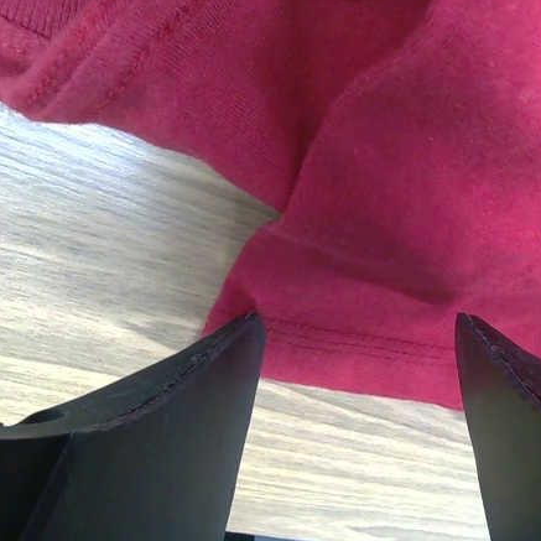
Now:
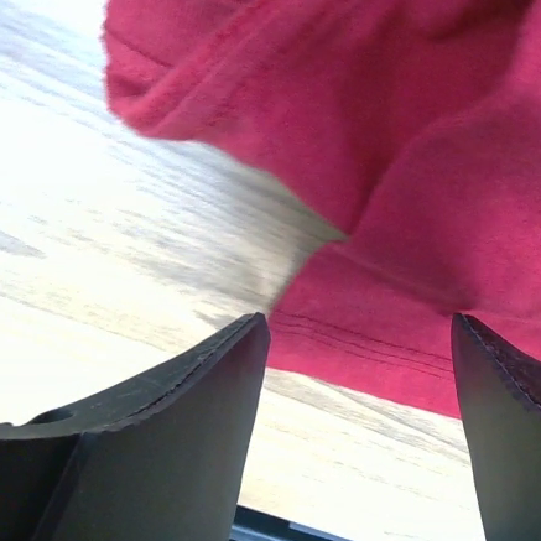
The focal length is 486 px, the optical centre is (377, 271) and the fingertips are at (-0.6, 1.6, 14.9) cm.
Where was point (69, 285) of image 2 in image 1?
out of view
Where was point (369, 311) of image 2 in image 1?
[314, 298]
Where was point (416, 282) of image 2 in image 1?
[359, 261]
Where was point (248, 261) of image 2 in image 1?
[177, 259]
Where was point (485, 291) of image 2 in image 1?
[429, 259]
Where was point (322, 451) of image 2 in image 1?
[280, 454]
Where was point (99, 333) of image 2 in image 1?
[12, 360]
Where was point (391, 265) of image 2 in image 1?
[332, 244]
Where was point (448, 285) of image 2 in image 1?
[391, 256]
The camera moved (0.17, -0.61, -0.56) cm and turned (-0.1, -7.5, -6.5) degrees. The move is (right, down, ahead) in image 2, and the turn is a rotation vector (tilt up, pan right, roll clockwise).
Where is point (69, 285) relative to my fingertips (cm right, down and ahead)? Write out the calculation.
In image 1: out of view, so can't triangulate
Estimated depth ~ 15.5 cm
Right of the camera = (x - centre x) * depth / focal length = (69 - 377) * 15.5 / 486 = -9.8 cm
Down from the camera = (y - centre y) * depth / focal length = (285 - 271) * 15.5 / 486 = 0.4 cm
Offset = (right, down, depth) - fingertips = (-9.8, 0.4, 15.5) - (-0.6, 1.6, 14.9) = (-9.2, -1.2, 0.6) cm
Would closing now pinch that exact spot? no
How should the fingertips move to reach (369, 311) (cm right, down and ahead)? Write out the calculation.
In image 1: (314, 298)
Lens distortion: small
Corrected for the turn = (314, 298) rotated by (0.1, 7.5, 6.5) degrees = (375, 293)
Shift in y = 293 - 311 = -18 px
Pixels from centre = 293 - 271 = 22 px
Depth = (focal length * move down - pixels from centre * move ahead) / shift = (486 * (-0.61) - 22 * (-0.56)) / (-18) = (-296.46 - (-12.32)) / (-18) = -284.14 / (-18) = 15.8 cm
Right of the camera = (x - centre x) * depth / focal length = (369 - 377) * 15.8 / 486 = -0.3 cm
Down from the camera = (y - centre y) * depth / focal length = (311 - 271) * 15.8 / 486 = 1.3 cm
Offset = (right, down, depth) - fingertips = (-0.3, 1.3, 15.8) - (-0.6, 1.6, 14.9) = (0.3, -0.3, 0.9) cm
Would closing now pinch that exact spot? maybe
